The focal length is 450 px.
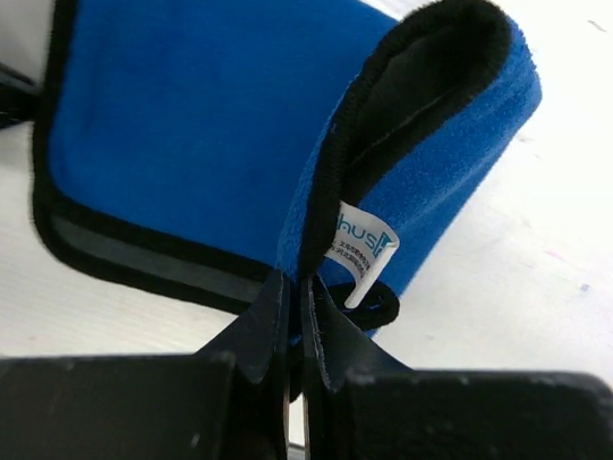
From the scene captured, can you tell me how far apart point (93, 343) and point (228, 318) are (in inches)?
2.74

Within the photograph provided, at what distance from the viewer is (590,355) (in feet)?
0.93

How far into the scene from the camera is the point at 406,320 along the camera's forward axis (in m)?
0.25

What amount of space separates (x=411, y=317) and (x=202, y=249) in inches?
4.80

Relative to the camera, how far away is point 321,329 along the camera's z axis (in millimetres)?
94

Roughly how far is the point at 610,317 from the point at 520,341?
59 millimetres

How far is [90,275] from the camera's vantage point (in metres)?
0.21

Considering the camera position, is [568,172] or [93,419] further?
[568,172]

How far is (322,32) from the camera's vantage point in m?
0.18

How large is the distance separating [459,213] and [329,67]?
102 mm

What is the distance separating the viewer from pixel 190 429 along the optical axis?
3.1 cm

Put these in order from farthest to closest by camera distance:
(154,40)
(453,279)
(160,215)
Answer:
(453,279), (160,215), (154,40)

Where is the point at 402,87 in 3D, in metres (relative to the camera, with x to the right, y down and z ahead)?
(0.028, -0.041, 0.129)

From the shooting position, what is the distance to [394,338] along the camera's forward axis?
254 millimetres

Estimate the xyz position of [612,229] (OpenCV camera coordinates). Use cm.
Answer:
(17.2, 0.0, 25.1)

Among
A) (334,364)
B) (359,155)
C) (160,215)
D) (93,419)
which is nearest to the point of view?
(93,419)

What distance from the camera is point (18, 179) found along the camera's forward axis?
191 millimetres

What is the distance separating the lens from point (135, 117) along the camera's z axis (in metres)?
0.18

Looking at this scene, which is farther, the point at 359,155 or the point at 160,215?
the point at 160,215

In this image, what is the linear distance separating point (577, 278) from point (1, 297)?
1.010 ft

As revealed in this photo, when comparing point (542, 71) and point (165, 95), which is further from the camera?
point (542, 71)

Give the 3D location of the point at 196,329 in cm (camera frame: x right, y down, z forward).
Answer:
(-5.7, 5.2, 23.2)

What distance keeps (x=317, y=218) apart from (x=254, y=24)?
0.10 metres
